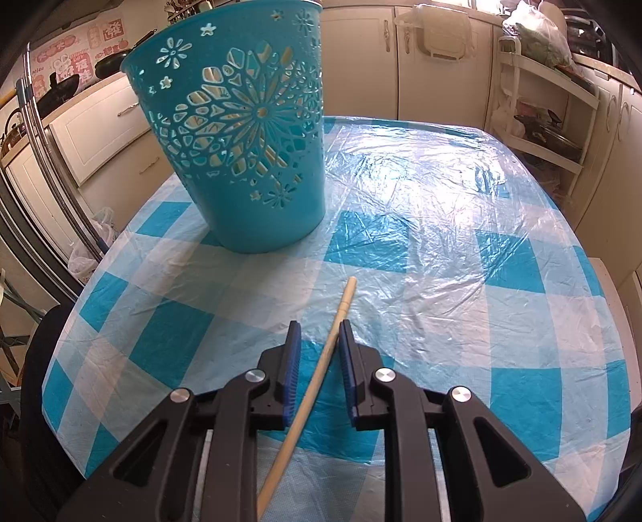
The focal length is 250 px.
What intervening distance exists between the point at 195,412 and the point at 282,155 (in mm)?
126

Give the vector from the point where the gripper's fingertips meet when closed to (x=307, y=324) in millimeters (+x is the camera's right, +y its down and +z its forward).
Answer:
(-8, -6, 7)

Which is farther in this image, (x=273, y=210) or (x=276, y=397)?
(x=273, y=210)

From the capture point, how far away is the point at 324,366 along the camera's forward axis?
11.8 centimetres

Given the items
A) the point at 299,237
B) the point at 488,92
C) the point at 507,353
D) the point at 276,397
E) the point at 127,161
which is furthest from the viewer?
the point at 127,161

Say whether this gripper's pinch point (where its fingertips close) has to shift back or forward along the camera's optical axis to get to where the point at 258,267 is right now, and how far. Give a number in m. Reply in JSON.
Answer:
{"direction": "forward", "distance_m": 0.038}

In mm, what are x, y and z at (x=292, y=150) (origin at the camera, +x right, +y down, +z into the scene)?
(-16, -66, 126)

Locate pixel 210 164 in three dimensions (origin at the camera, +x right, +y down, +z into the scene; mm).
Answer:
(-58, -55, 112)

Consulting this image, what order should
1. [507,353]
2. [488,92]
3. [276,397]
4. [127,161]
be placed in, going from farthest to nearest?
[127,161] → [488,92] → [507,353] → [276,397]

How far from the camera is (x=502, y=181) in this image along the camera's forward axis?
205 mm

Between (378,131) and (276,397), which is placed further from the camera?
(378,131)

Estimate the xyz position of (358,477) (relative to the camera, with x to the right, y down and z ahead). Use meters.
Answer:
(0.017, 0.092, 0.079)

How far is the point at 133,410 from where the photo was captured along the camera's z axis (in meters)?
0.101

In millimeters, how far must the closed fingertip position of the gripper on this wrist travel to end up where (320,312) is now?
16

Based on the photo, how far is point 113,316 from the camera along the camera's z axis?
151 millimetres

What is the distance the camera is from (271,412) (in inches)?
2.55

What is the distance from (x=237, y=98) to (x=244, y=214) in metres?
0.072

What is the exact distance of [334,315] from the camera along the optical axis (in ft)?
0.452

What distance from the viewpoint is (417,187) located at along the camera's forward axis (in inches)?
8.17

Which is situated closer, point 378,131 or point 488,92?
point 378,131

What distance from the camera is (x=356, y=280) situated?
15.1cm

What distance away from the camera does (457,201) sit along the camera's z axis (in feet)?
0.622

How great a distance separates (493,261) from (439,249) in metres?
0.043

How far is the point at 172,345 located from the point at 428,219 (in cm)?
20.6

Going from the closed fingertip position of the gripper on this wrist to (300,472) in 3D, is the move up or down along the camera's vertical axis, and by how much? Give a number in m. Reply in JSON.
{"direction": "down", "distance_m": 0.055}

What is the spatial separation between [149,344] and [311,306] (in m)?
0.116

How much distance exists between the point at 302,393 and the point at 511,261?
0.167m
